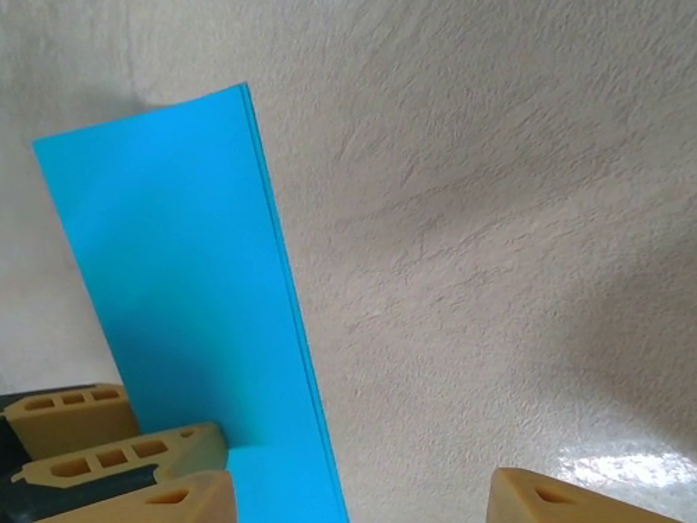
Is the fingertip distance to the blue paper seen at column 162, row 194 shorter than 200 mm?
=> Yep.
